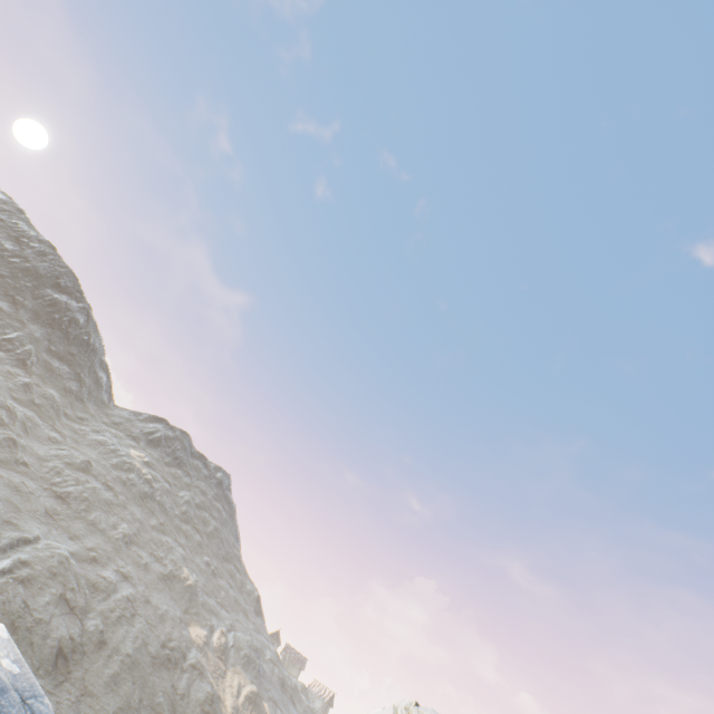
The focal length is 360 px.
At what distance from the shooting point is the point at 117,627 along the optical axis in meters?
32.4

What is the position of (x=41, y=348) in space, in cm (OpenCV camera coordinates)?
(-5915, -157, 6700)

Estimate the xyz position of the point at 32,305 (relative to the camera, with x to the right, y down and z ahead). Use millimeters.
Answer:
(-63036, -10090, 69438)

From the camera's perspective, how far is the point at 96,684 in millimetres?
26125

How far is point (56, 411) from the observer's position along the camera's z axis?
61.0 meters

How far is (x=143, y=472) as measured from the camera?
70.9 meters

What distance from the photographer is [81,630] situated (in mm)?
28703

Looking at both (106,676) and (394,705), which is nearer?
(394,705)

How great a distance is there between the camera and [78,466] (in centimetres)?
5188

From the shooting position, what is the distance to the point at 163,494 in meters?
72.7

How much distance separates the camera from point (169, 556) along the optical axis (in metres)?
57.4

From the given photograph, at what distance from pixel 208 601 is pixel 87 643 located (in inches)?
1305

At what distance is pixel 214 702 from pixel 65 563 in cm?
2127

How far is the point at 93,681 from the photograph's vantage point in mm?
26094

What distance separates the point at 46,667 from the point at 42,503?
21.5 metres

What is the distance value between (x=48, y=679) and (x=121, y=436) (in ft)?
214

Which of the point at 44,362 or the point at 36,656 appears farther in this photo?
the point at 44,362

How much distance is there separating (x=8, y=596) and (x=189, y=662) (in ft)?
79.7

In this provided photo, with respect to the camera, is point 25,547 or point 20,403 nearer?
point 25,547

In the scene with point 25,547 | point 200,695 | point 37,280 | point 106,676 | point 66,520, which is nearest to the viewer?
point 106,676

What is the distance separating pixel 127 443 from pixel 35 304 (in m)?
33.2

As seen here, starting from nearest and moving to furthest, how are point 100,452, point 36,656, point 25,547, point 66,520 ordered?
point 36,656
point 25,547
point 66,520
point 100,452

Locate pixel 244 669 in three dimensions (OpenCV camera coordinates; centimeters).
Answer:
(-1564, 4366, 4981)
